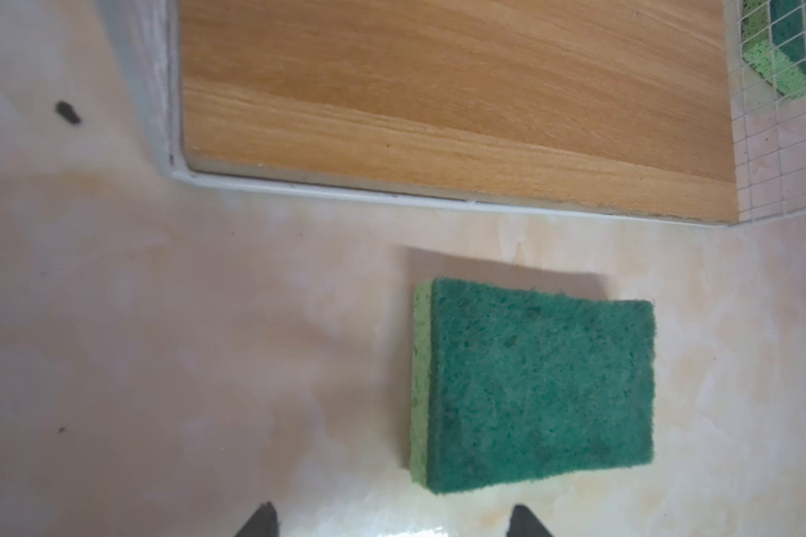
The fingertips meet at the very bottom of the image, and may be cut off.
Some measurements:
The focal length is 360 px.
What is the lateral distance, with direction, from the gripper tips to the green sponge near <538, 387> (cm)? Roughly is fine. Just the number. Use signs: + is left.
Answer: -6
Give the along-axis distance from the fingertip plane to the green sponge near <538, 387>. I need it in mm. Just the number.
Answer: 51
